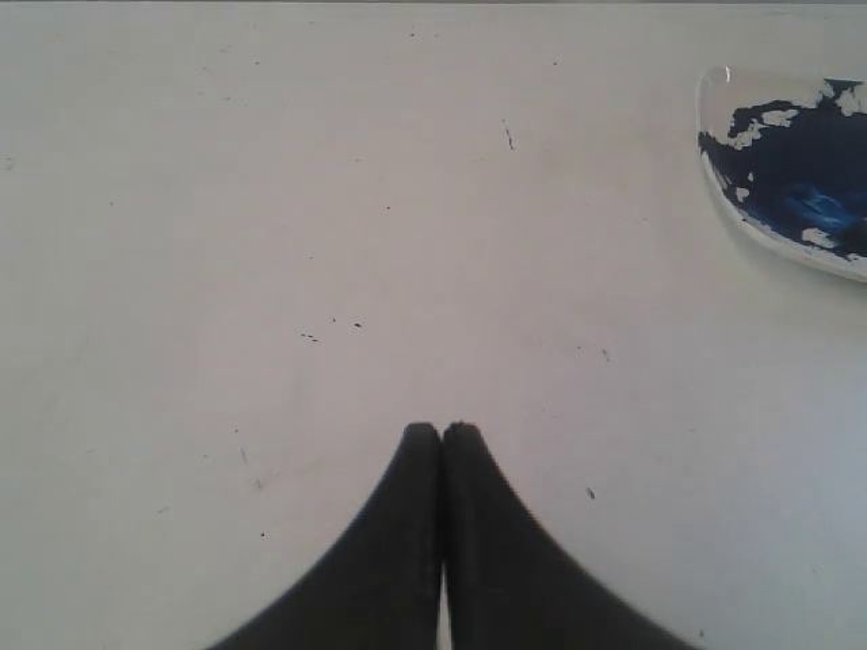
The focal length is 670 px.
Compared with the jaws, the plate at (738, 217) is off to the right.
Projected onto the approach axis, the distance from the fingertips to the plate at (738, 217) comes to 281 millimetres.
